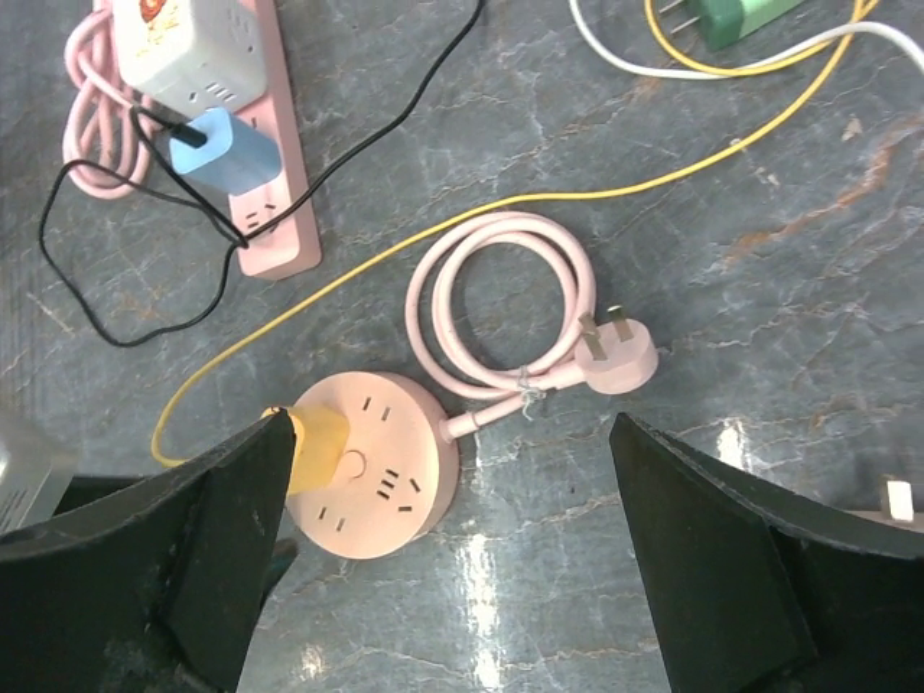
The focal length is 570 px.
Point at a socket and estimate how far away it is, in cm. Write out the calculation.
Location: (390, 491)
Edge pixels: (367, 558), (383, 374)
Size in pixels = sqrt((383 - 367)^2 + (558 - 374)^2) = 185 px
Real size: about 9.7 cm
Depth = focal length * real size / size in pixels = 570 * 9.7 / 185 = 29.9 cm
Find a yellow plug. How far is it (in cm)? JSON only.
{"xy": [322, 429], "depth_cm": 29.0}
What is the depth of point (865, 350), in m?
0.250
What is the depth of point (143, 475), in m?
0.394
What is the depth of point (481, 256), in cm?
31.6
